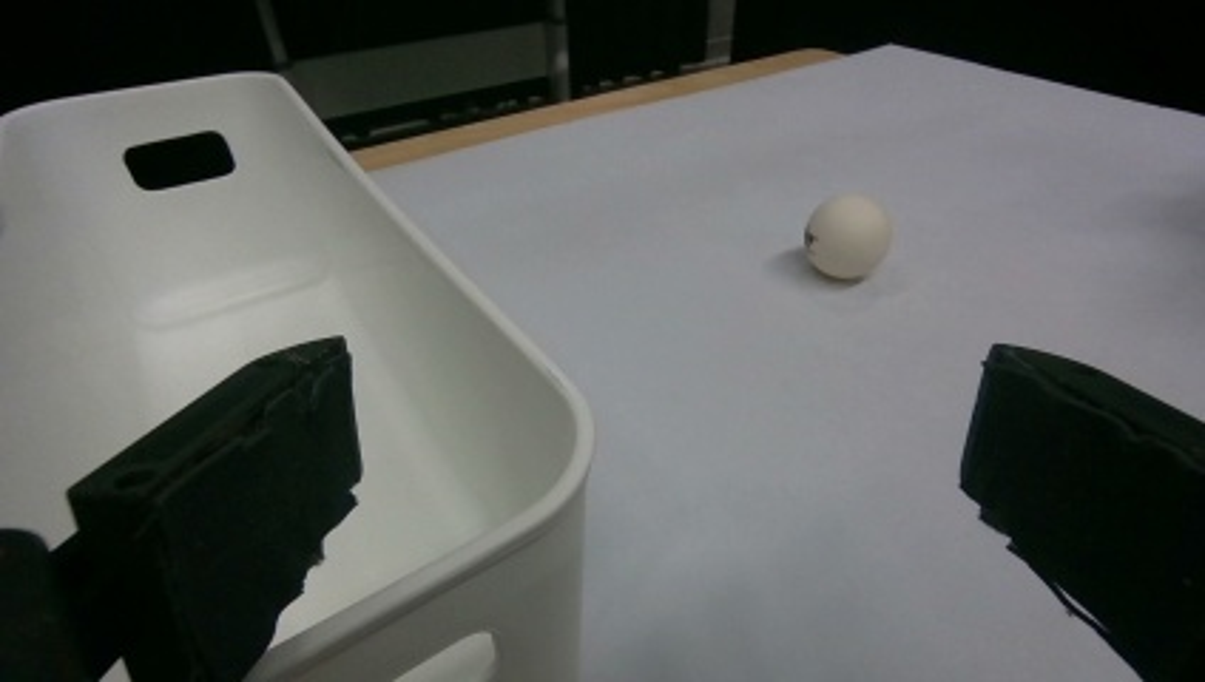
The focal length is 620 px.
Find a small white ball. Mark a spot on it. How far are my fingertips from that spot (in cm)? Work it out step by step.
Where the fingertips would meet: pixel (655, 382), depth ≈ 11.4 cm
Small white ball: pixel (848, 234), depth ≈ 28.6 cm
Forward = object depth - fingertip depth = 28.6 - 11.4 = 17.2 cm
Right of the fingertips ≈ 10.4 cm
Down from the fingertips ≈ -5.7 cm
Distance = sqrt(forward^2 + right^2 + down^2) = sqrt(17.2^2 + 10.4^2 + (-5.7)^2) = 20.9 cm
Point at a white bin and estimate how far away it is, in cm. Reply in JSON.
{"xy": [166, 282], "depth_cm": 28.7}
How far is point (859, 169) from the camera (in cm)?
41.2
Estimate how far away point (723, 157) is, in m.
0.43
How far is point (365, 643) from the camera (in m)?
0.08
